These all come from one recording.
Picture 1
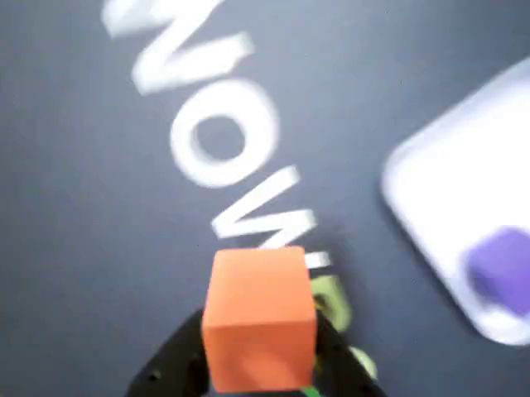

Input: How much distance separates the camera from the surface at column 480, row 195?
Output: 13.8 centimeters
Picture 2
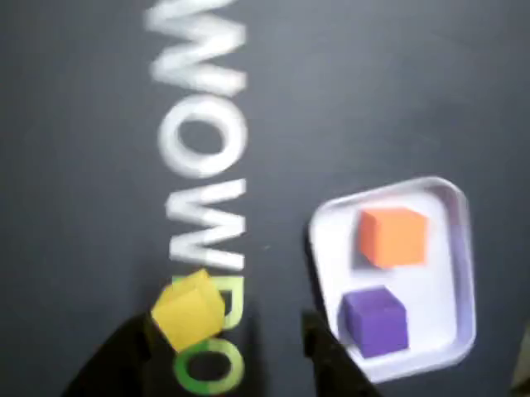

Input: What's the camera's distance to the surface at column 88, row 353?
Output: 17.5 centimeters
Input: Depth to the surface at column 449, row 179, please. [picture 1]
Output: 13.7 centimeters
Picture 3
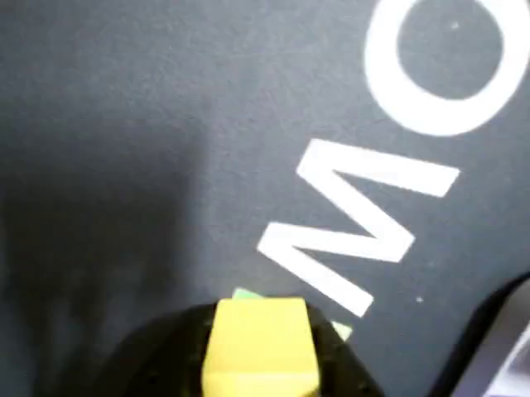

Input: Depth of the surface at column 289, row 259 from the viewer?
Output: 8.8 centimeters
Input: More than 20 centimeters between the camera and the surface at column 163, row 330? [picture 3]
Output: nope
